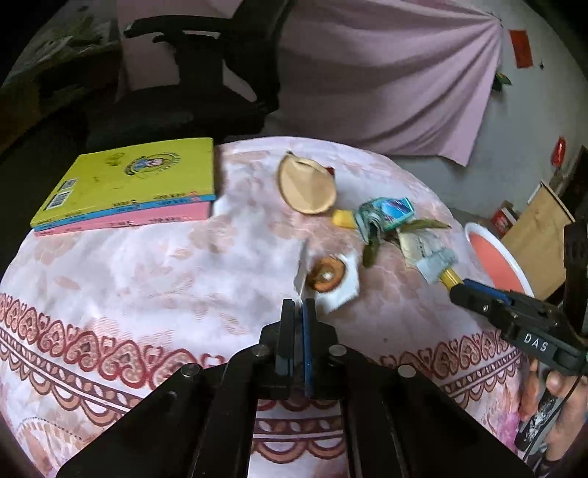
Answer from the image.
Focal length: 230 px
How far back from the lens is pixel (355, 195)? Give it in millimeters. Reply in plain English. Looking through the camera, pixel (355, 195) is about 234 mm away.
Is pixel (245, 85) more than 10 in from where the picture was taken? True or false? true
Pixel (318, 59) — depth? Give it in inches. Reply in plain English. Pixel (318, 59) is at a depth of 25.9 in.
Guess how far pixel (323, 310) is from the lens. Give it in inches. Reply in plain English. Seen from the camera, pixel (323, 310) lies at a depth of 5.3 in.
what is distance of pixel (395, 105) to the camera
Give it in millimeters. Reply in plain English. Pixel (395, 105) lies at roughly 845 mm from the camera.
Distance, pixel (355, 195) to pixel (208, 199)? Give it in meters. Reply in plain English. The 3D distance between pixel (355, 195) and pixel (208, 199) comes to 0.151 m.
